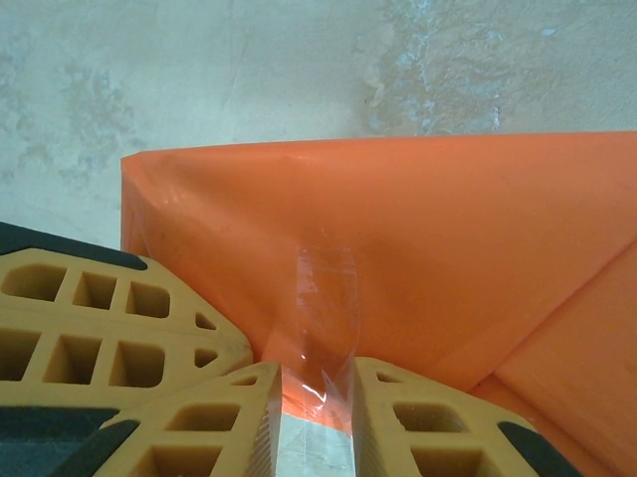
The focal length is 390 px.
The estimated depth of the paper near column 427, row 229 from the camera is 0.077 meters.
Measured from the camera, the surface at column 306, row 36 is 0.263 meters away.
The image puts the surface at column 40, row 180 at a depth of 0.429 meters.
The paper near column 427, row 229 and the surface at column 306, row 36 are 0.230 meters apart.
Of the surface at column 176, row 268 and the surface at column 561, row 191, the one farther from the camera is the surface at column 176, row 268.
